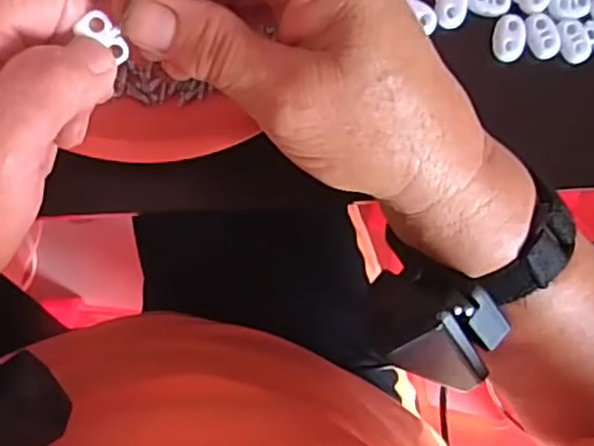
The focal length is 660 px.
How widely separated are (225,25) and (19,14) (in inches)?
2.41

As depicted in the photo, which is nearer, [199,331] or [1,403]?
[1,403]

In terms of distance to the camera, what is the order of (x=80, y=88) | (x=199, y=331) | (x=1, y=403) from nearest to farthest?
(x=80, y=88)
(x=1, y=403)
(x=199, y=331)

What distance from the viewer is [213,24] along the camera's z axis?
20.5cm

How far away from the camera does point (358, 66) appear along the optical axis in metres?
0.200

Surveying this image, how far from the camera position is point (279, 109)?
0.204 m

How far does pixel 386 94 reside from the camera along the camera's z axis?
205mm

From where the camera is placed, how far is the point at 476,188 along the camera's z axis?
0.765ft

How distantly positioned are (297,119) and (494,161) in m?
0.078

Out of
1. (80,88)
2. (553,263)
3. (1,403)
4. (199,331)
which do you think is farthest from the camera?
(199,331)

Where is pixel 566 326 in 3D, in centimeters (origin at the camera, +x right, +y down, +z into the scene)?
(10.7, 4.2, 27.2)

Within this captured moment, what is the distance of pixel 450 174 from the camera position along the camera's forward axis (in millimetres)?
225

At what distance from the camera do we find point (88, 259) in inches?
39.13

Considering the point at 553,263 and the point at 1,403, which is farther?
the point at 553,263

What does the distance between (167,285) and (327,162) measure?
260 mm

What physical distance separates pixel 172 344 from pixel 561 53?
9.94 inches

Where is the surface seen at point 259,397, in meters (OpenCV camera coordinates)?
(-0.018, 0.084, 0.310)

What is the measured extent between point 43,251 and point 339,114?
86.8cm

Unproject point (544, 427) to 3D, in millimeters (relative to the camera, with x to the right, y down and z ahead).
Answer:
(117, 97, 318)

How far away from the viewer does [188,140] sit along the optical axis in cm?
28.0

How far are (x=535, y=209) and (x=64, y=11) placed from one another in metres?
0.178

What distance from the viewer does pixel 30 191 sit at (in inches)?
7.35

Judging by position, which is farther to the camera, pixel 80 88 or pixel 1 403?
pixel 1 403
